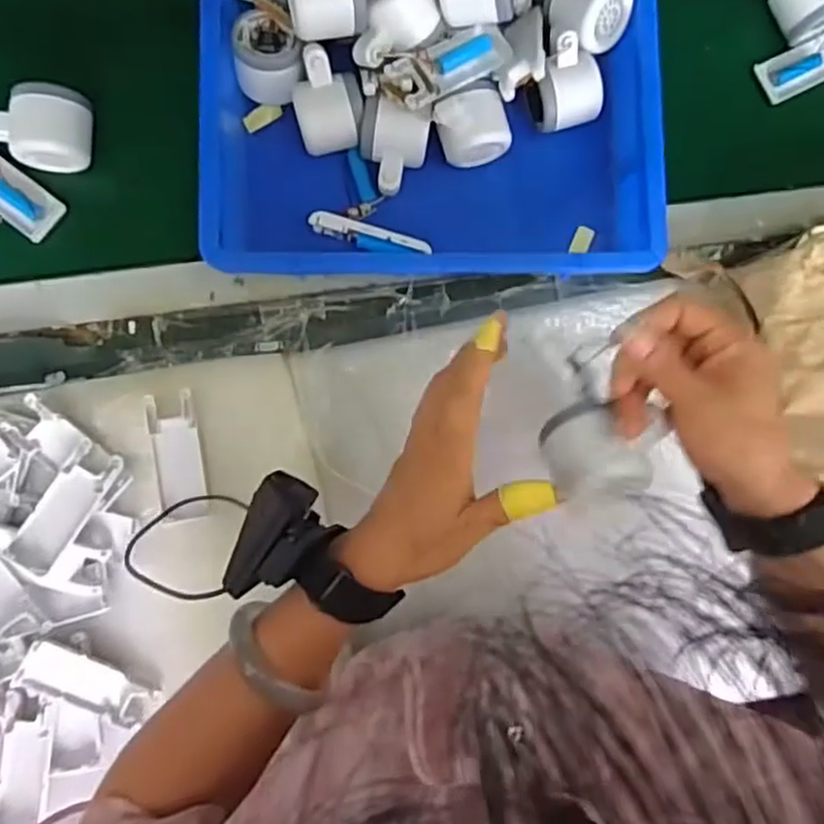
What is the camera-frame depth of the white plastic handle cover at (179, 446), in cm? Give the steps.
Edges: (181, 389), (202, 515)
Actual size across the view: about 10.4 cm
Size in pixels = sqrt((202 - 181)^2 + (515 - 389)^2) = 128 px
Focal length: about 680 px
Distance from the camera = focal length * actual size / size in pixels = 680 * 10.4 / 128 = 55.2 cm
